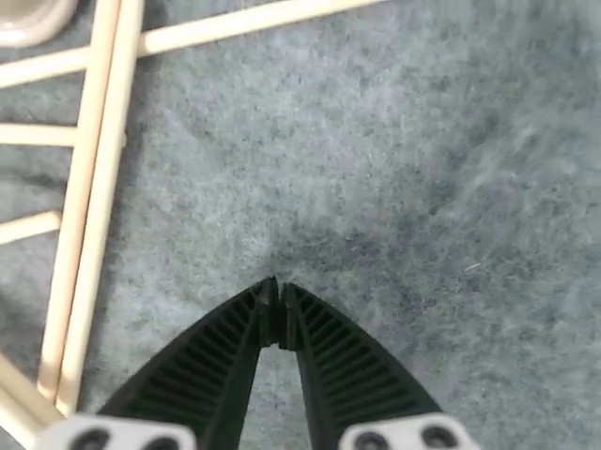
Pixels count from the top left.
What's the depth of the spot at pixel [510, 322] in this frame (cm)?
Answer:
around 13 centimeters
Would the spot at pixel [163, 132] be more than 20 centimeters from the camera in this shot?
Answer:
no
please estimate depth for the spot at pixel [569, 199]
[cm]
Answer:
around 13 centimeters
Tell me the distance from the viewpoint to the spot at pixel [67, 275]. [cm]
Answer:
around 12 centimeters
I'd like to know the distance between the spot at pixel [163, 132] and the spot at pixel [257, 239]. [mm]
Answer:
around 41 millimeters
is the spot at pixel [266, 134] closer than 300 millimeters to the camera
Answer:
yes
